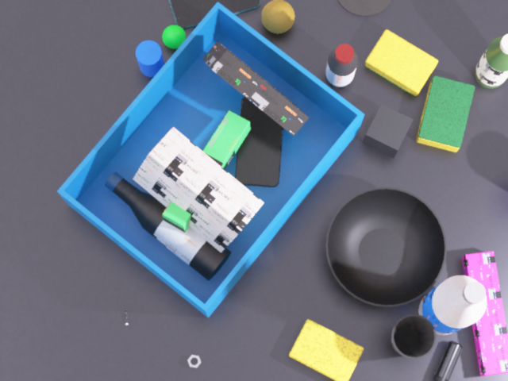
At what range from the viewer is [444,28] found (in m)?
2.06

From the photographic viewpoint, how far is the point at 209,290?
6.487ft

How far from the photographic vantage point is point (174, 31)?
79.64 inches

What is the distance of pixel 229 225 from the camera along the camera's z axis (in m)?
1.86

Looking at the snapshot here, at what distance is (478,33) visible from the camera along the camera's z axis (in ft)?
6.77

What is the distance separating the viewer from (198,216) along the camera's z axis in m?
1.89

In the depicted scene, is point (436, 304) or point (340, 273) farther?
point (340, 273)

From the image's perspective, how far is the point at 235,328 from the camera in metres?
1.97

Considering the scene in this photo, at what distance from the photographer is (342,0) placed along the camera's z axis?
2.07m

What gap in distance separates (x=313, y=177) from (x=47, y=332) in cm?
50.4

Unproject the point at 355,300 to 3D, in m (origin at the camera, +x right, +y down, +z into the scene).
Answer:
(0.167, 0.180, 1.977)

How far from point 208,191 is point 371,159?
1.044 feet

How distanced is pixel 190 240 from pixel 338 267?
24.3cm

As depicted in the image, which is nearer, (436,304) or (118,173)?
(436,304)

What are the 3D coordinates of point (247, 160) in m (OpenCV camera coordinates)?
(-0.011, -0.050, 2.010)

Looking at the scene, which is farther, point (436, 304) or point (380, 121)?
point (380, 121)

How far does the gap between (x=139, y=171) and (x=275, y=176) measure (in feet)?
0.79
